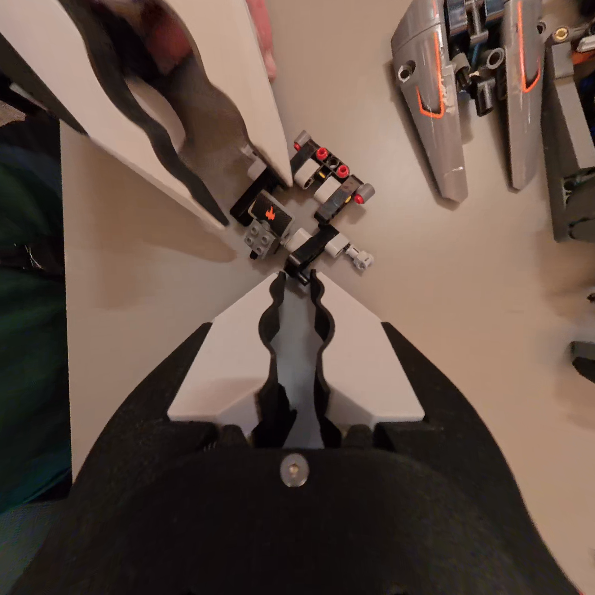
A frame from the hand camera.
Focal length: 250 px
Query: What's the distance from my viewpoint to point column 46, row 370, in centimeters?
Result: 18.4
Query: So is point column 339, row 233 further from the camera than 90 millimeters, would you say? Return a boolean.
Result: True
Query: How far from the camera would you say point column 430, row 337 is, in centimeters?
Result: 14.5
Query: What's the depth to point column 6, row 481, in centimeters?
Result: 18.7
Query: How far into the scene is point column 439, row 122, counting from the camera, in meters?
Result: 0.131
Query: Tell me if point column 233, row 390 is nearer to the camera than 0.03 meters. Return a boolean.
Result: False
